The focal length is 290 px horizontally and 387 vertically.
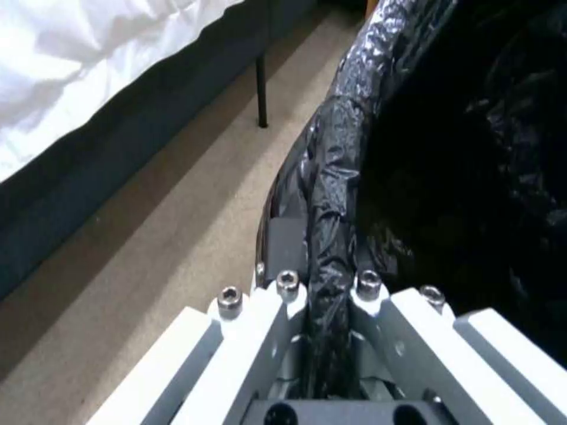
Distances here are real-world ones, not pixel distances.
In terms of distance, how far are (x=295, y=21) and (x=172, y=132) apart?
1.726 ft

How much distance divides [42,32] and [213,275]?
0.395 meters

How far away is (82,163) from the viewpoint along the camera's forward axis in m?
0.375

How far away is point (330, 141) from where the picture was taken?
0.111 metres

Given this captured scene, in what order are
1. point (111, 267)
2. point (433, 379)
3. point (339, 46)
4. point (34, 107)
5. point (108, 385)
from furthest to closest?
point (339, 46) → point (111, 267) → point (108, 385) → point (34, 107) → point (433, 379)

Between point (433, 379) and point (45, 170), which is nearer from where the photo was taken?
point (433, 379)

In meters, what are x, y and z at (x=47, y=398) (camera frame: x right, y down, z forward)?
(-0.373, 0.220, 0.452)

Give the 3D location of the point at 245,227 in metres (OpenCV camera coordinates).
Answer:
(-0.084, 0.026, 0.658)

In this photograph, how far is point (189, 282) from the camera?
1.880 ft

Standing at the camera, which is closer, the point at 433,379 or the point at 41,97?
the point at 433,379

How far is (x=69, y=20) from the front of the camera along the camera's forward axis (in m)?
0.283

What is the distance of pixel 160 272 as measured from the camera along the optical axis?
58.5 cm

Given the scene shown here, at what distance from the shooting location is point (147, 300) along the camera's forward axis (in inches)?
21.59

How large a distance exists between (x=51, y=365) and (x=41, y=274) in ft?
0.544

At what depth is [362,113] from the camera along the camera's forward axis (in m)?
0.115

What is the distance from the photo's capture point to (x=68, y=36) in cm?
28.6

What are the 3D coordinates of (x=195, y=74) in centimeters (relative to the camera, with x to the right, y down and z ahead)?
(-16.1, -19.2, 53.0)

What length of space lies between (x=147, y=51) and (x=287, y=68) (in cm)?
79.7

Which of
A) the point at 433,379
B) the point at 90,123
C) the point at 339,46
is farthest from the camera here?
the point at 339,46

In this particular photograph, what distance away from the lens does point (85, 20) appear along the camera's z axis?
295 millimetres

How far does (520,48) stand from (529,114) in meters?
0.031

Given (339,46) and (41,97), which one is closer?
(41,97)

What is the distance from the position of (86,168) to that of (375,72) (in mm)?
401
